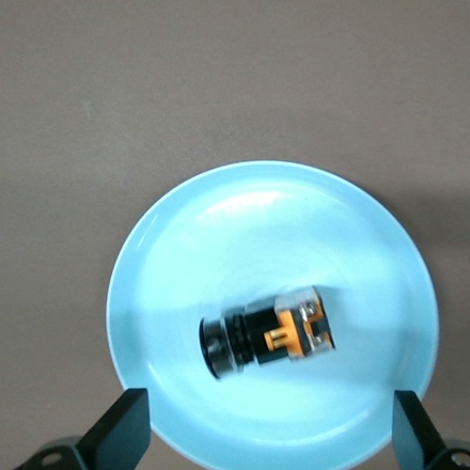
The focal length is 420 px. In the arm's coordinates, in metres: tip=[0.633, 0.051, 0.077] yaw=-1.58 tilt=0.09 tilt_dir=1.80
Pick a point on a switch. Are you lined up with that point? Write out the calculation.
Switch: pixel (269, 335)
Where the gripper would land: (291, 345)
Gap right in the image ≈ -0.007 m
Gap up in the image ≈ 0.017 m
Image right, in the arm's axes = (cos(yaw), sin(yaw)) = (cos(-1.58), sin(-1.58)) = (-0.009, -1.000)
Image up, in the arm's axes = (-sin(yaw), cos(yaw)) = (1.000, -0.009)
Move = gap right · image right + gap up · image up = -0.007 · (-0.009, -1.000) + 0.017 · (1.000, -0.009) = (0.017, 0.007) m
Target = tip + move = (0.633, 0.051) + (0.017, 0.007) = (0.650, 0.058) m
Distance to move = √(0.017² + 0.007²) = 0.018 m
Lined up (within 0.02 m)? 0.018 < 0.02, so yes
